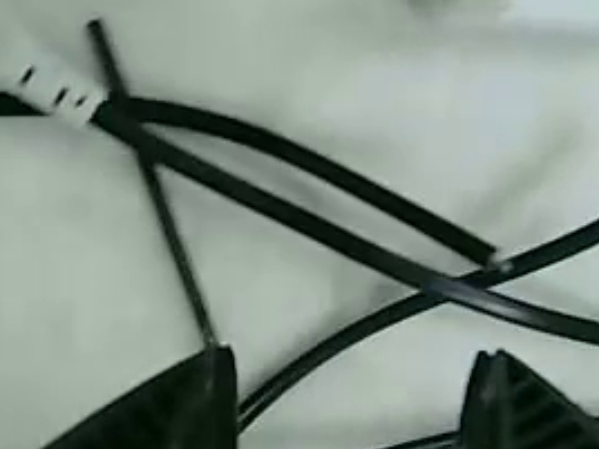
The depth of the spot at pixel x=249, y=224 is 21 cm.
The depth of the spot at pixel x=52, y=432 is 22 cm.
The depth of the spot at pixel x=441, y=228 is 20 cm.
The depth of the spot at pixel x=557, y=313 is 20 cm.
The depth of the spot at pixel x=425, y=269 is 20 cm.
